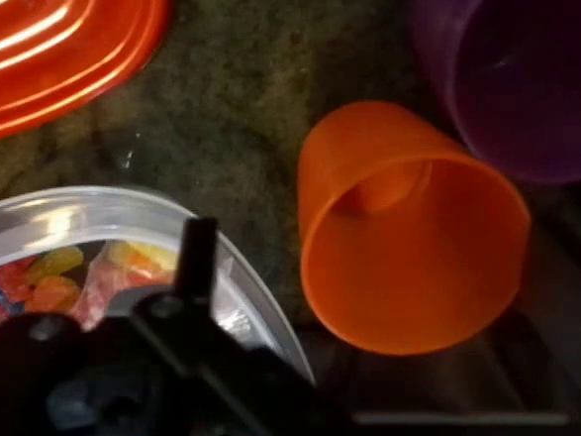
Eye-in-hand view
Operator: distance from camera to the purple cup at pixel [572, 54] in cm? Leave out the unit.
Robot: 26.6
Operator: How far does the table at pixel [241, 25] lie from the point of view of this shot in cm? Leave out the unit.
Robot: 28.2
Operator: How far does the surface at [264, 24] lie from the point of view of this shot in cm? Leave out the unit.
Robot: 28.3
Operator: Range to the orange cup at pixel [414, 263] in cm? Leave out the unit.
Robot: 28.0
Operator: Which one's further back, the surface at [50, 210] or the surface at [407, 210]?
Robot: surface at [407, 210]
